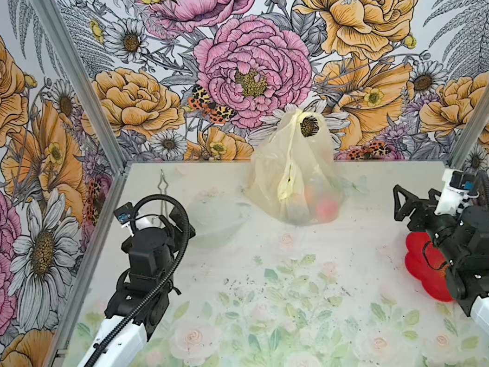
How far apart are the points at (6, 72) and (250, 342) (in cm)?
80.7
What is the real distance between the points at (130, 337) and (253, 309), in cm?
42.4
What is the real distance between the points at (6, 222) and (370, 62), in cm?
97.8
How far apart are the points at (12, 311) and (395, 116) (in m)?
1.147
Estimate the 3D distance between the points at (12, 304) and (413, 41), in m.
1.161
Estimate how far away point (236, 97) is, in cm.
108.2
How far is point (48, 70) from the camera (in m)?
0.894
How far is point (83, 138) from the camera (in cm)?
105.5
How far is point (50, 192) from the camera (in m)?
0.898
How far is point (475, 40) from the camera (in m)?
0.948
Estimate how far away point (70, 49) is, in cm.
93.4
